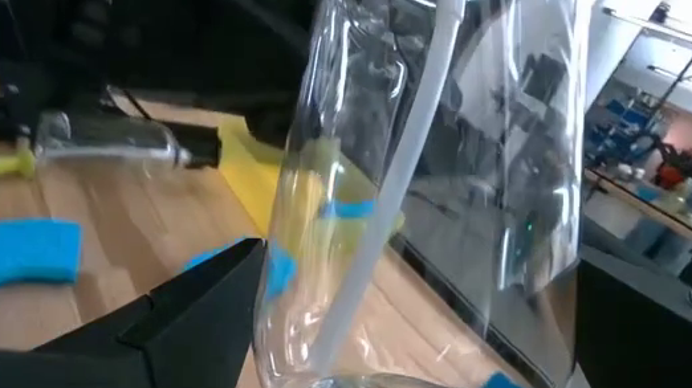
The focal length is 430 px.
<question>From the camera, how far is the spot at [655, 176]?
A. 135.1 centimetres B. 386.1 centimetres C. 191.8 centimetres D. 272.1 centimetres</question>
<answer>D.</answer>
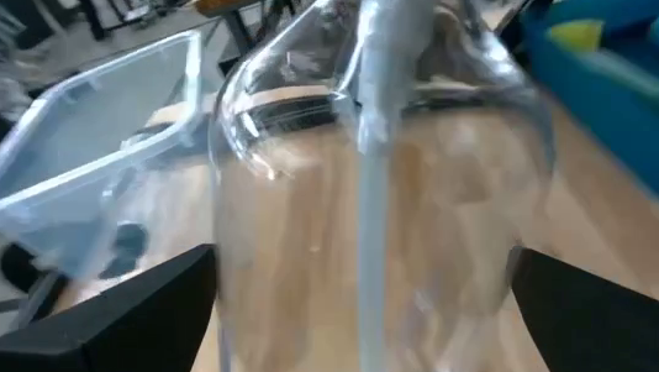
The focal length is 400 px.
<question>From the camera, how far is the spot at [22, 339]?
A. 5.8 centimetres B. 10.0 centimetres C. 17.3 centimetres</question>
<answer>A.</answer>
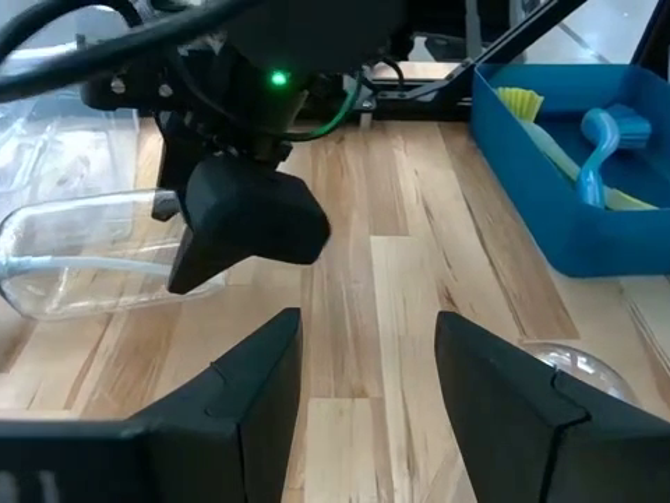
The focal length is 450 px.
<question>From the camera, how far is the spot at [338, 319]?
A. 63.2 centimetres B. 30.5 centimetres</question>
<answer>B.</answer>
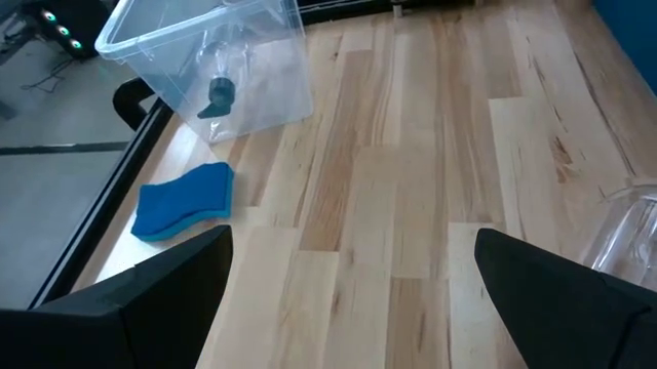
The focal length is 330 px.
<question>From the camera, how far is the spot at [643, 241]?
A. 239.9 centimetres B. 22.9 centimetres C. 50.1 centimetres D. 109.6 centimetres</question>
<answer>B.</answer>
